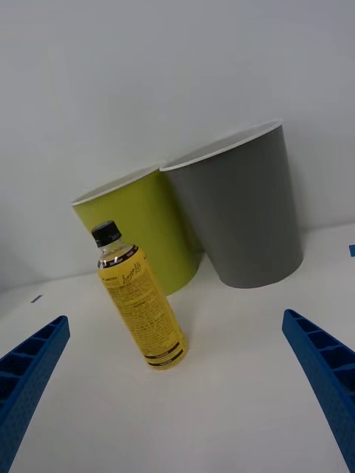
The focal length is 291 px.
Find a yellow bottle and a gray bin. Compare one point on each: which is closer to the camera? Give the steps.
Yellow bottle: pixel (139, 302), depth ≈ 35.0 cm
Gray bin: pixel (245, 214), depth ≈ 41.9 cm
Depths: 35.0 < 41.9
Closer to the camera: yellow bottle
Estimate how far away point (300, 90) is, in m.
0.476
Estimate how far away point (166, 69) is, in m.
0.522
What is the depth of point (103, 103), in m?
0.590
